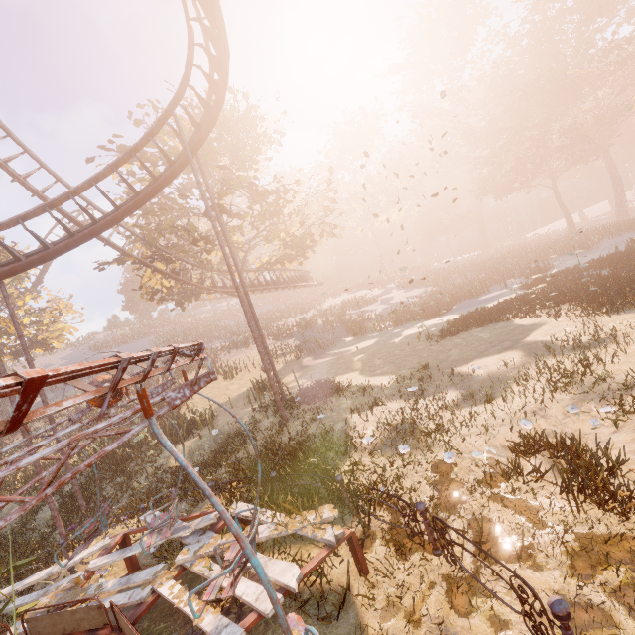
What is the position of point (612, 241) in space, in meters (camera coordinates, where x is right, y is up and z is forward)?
(30.33, 7.80, 32.62)

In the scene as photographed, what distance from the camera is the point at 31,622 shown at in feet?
15.8

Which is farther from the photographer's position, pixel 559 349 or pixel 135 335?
pixel 135 335

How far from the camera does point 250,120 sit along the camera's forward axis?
70.3ft

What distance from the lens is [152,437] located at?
49.4 ft

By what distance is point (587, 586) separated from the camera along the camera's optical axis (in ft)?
11.5

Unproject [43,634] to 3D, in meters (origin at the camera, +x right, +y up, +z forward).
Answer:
(-4.14, -4.79, 4.79)

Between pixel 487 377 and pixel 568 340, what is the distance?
256 cm

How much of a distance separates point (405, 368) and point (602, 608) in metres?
10.4

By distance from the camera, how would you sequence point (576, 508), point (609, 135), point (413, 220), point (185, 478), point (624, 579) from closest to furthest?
point (624, 579) < point (576, 508) < point (185, 478) < point (609, 135) < point (413, 220)

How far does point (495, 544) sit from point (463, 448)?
2.73m

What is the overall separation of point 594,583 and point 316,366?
18210 mm

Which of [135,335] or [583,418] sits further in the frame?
[135,335]

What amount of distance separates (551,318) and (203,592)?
555 inches

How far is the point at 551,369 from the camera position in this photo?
8086 millimetres

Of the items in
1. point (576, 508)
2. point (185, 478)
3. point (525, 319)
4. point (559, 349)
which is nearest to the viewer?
point (576, 508)

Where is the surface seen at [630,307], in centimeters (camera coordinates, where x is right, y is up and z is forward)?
(994, 33, 1008)

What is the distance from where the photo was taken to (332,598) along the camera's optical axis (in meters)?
4.61

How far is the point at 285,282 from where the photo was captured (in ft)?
98.3

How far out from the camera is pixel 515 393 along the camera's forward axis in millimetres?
8297

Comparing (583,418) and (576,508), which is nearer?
(576,508)

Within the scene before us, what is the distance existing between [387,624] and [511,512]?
250cm

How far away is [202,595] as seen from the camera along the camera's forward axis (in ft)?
17.5
